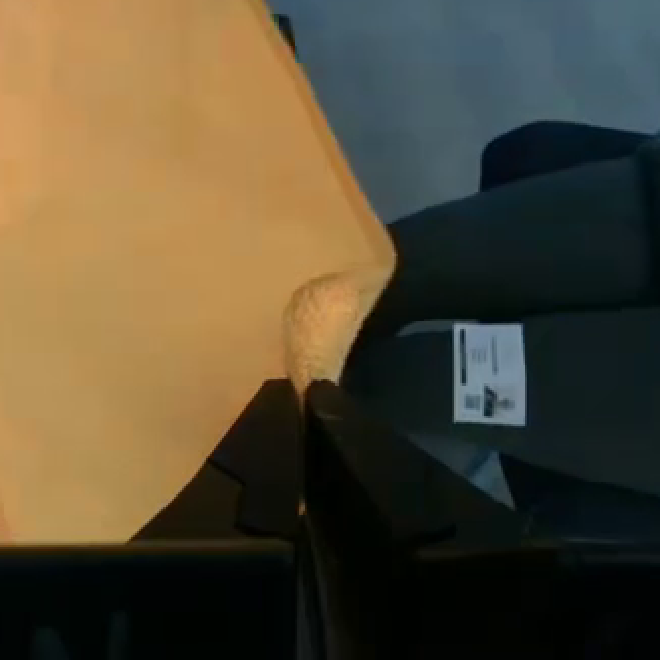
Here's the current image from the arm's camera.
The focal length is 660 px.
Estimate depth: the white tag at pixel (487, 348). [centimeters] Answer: 62.0 cm.
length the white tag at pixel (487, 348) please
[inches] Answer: 3.6 in.
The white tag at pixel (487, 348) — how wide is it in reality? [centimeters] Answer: 6.2 cm.
